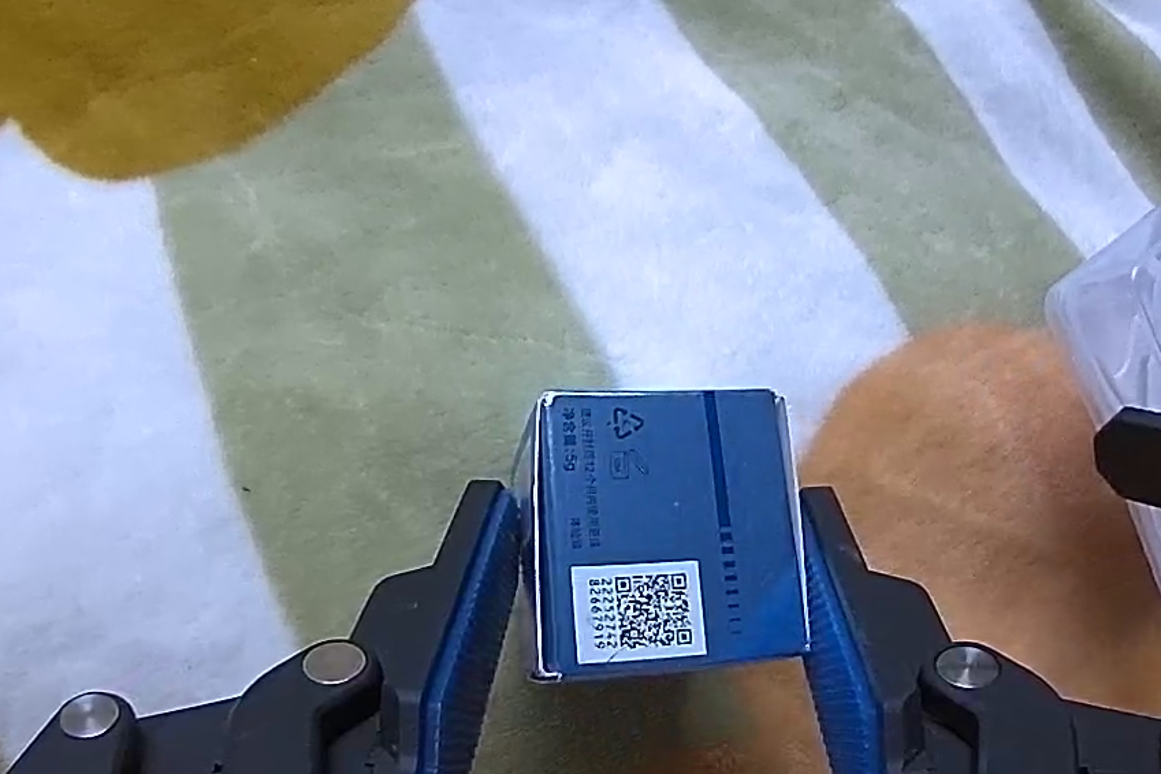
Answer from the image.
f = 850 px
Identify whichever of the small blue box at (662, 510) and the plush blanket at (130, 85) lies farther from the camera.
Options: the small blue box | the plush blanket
the plush blanket
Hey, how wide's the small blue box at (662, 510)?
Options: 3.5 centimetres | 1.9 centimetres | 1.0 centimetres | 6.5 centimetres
3.5 centimetres
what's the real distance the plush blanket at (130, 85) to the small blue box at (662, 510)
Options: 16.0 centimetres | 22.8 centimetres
16.0 centimetres
